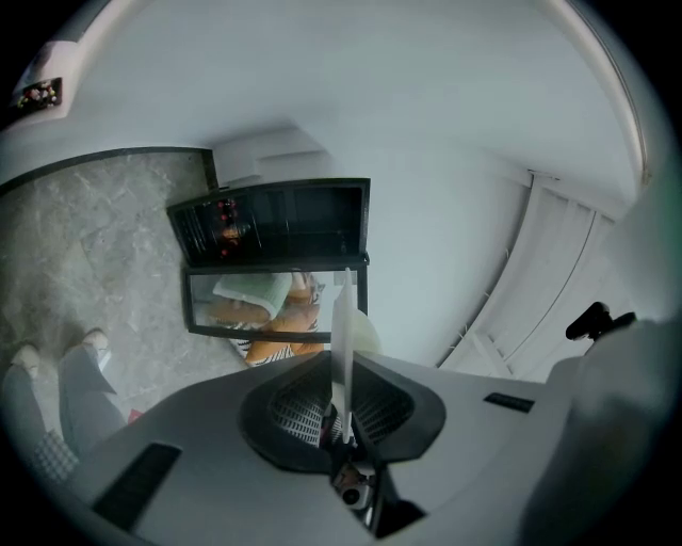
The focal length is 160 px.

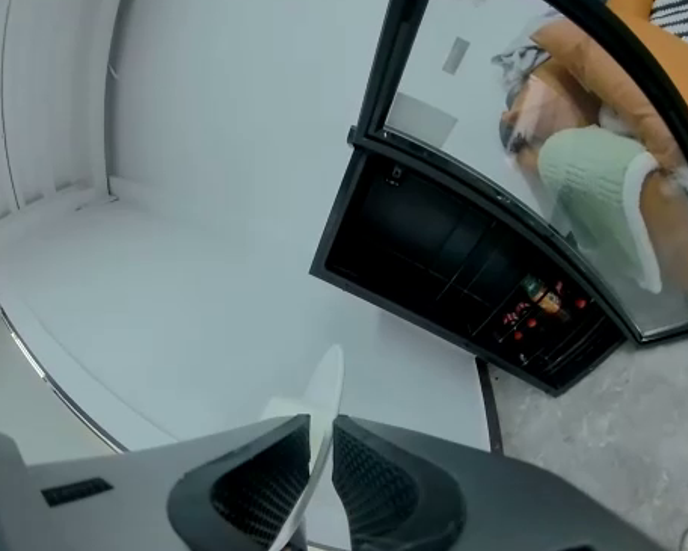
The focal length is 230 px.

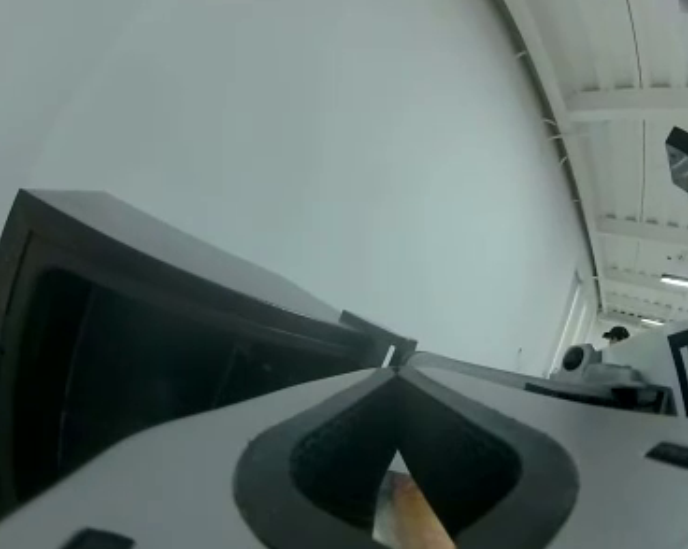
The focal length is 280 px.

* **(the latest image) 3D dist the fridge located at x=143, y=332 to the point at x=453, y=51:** 1.309 m
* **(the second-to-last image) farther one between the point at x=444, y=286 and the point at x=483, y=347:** The point at x=444, y=286
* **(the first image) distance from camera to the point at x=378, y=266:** 1.283 m
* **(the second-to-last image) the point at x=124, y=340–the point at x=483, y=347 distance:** 1.158 m
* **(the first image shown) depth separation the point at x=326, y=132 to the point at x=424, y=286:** 0.680 m
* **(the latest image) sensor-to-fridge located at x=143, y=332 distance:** 0.432 m
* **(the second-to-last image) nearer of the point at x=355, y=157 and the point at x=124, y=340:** The point at x=355, y=157
